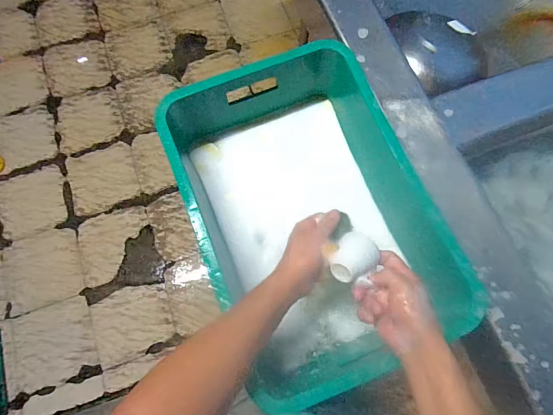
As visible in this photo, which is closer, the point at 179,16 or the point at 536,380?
the point at 536,380

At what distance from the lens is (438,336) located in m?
0.418

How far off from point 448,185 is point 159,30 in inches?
66.65

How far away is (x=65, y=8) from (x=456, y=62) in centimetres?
203.3

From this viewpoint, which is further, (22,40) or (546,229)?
(22,40)

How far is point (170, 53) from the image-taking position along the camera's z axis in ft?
5.600

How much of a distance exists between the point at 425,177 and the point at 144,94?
56.57 inches

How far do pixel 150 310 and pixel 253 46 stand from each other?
4.210 ft

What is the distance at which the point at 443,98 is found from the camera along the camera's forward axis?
2.080ft

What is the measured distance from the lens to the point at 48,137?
5.207 ft

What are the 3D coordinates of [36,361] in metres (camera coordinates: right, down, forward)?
(-0.897, 0.573, 1.343)

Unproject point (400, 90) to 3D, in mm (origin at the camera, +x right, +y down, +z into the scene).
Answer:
(227, -214, 637)

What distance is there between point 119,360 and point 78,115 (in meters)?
1.078

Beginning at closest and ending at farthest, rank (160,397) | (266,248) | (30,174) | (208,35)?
(160,397), (266,248), (30,174), (208,35)

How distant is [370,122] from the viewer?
1.999 feet

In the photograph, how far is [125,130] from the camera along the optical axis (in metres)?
1.589

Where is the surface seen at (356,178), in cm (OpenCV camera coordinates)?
(17.8, -6.6, 78.6)

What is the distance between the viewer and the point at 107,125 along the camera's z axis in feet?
5.276

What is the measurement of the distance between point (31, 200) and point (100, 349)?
2.259 ft

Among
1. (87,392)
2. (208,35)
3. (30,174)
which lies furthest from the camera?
(208,35)

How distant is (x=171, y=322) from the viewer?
4.534 feet

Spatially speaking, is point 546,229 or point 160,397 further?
point 546,229

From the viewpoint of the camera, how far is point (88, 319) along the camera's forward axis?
4.496ft
